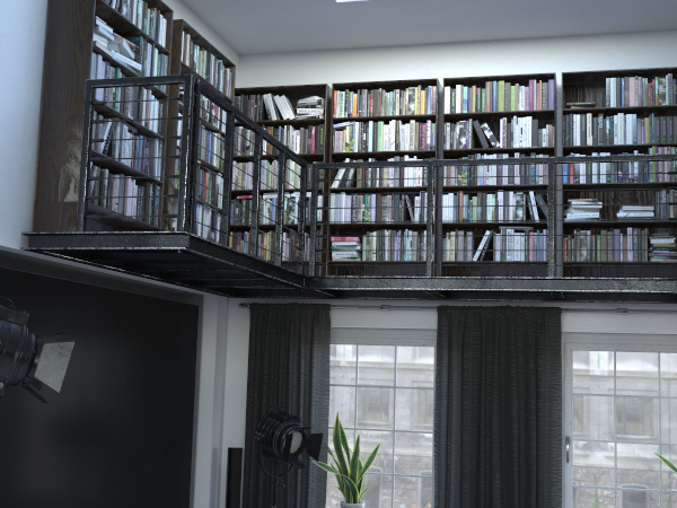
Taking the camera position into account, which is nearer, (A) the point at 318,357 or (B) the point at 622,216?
(B) the point at 622,216

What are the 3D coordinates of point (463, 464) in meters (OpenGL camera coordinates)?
(0.94, -1.58, -7.58)

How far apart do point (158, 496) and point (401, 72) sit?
12.6 feet

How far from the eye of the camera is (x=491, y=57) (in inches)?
317

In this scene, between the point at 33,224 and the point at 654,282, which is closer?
the point at 33,224

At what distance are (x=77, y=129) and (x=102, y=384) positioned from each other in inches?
72.5

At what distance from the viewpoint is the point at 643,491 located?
7.50 metres

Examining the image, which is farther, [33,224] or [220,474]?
[220,474]

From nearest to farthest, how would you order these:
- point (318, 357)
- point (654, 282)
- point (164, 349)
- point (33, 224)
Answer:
point (33, 224), point (654, 282), point (164, 349), point (318, 357)

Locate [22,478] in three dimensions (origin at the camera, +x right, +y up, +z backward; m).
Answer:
(-1.76, -1.24, -5.53)

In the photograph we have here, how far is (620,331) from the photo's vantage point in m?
7.55

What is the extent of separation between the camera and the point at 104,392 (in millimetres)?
6463

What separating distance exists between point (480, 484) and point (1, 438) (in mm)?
3685

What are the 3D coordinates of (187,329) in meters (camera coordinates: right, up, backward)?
(-1.18, -0.59, -7.79)

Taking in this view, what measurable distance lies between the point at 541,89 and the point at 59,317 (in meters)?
3.99

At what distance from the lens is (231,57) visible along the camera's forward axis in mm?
8399

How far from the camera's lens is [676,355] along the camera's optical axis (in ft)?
24.8

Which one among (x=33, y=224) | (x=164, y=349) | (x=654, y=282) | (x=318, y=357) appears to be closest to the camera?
(x=33, y=224)

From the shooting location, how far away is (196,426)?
7960 mm

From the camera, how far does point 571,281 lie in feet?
22.2

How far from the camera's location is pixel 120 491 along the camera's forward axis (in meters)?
6.68

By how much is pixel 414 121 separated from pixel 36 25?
10.9 ft

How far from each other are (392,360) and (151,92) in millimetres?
3052
